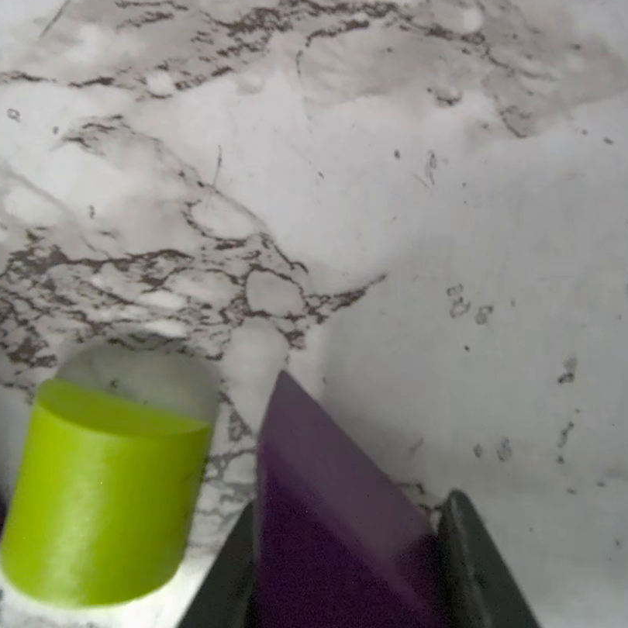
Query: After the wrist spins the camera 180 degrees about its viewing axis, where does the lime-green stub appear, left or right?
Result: right
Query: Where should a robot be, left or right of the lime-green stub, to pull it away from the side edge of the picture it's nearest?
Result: right
